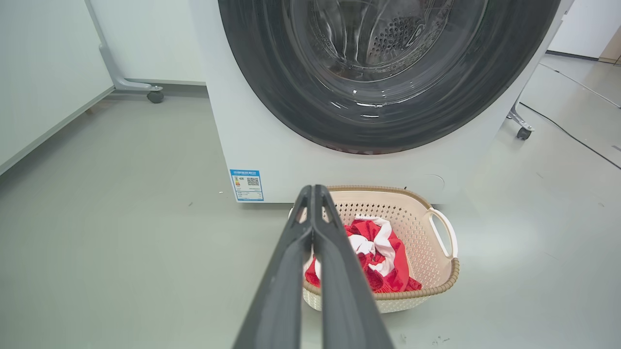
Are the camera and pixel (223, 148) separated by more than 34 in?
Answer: No.
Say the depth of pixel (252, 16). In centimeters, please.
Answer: 33.3 cm.
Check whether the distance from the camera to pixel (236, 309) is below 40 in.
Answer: Yes.
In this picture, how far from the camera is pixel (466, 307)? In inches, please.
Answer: 19.4 in.
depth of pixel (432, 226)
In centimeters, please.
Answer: 48.3 cm.
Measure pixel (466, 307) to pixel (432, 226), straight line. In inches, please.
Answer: 7.8 in.
